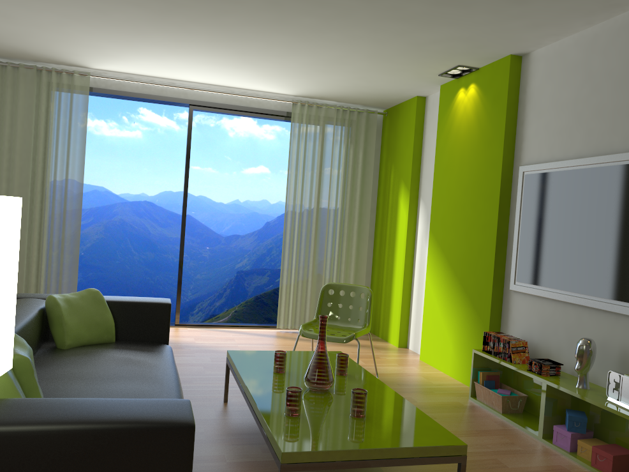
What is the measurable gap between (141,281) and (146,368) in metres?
9.29

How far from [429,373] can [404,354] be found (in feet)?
2.39

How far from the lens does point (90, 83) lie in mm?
5849

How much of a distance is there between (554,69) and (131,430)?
3.70 meters

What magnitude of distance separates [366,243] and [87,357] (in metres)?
3.93

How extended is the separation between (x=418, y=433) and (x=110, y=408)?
1.38 metres

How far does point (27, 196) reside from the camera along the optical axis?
559cm

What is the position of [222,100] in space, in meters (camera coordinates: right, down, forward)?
(-1.01, -1.49, 6.23)

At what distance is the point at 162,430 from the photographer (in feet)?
5.36

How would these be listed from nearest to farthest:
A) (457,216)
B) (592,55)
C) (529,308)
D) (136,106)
(592,55) → (529,308) → (457,216) → (136,106)

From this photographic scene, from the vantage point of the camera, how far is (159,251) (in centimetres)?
1209

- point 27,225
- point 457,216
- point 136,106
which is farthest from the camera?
point 136,106

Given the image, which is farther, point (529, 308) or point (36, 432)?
point (529, 308)

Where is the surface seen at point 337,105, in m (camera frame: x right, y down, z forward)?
(0.27, -1.52, 6.59)

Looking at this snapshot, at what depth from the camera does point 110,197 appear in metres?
11.7

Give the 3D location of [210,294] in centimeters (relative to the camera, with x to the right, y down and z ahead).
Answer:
(-229, 128, 1241)

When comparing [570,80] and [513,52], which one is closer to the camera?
[570,80]

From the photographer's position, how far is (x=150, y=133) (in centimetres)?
1192

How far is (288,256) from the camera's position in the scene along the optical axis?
6348 mm

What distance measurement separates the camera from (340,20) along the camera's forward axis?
389 centimetres

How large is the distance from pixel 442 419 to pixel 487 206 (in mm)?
1724

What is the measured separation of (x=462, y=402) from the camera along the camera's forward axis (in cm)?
416

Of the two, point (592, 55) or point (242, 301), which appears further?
point (242, 301)
